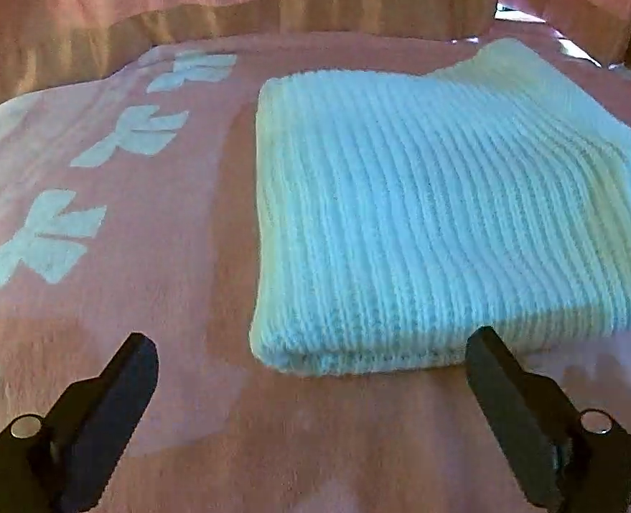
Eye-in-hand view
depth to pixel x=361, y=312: 17.1 cm
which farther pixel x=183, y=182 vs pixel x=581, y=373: pixel x=183, y=182
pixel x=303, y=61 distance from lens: 46.7 cm
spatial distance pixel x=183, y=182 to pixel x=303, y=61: 24.3 cm
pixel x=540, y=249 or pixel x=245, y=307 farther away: pixel x=245, y=307
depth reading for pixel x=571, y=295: 17.1 cm
